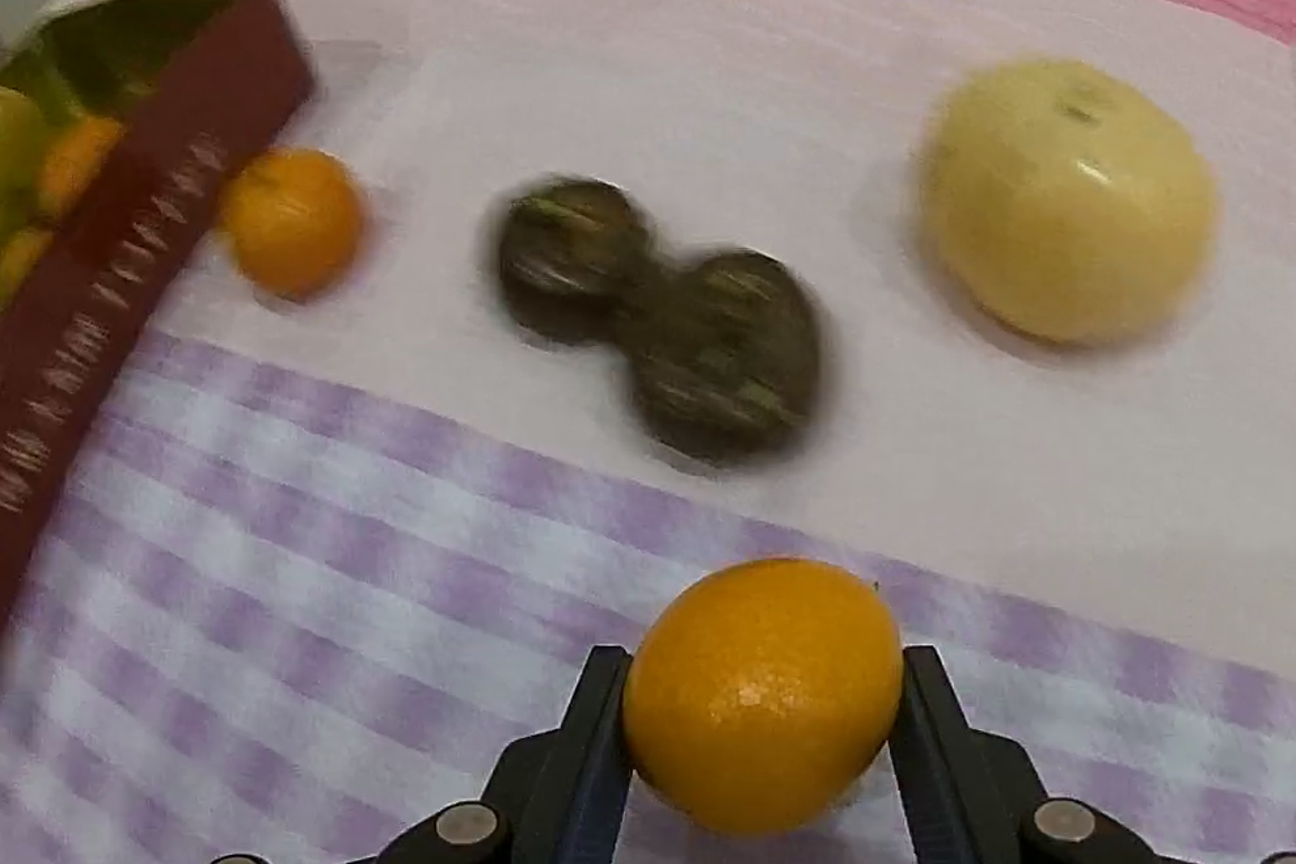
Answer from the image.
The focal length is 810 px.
Q: Where along the depth axis is the yellow fruit at (762, 688), counting from the camera?
A. 8.0 inches
B. 3.6 inches
A: B.
Q: What's the actual width across the yellow fruit at (762, 688)?
A. 4.1 inches
B. 1.3 inches
C. 7.2 inches
D. 2.3 inches
A: B.
